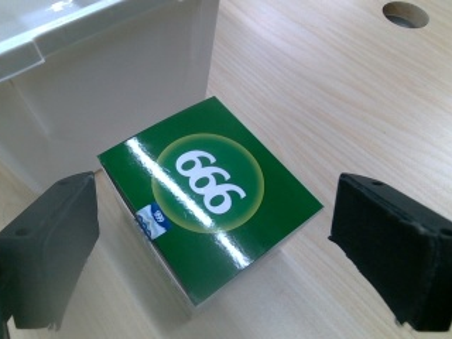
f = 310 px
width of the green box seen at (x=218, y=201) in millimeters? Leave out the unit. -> 73
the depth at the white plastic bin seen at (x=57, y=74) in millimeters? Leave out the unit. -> 143
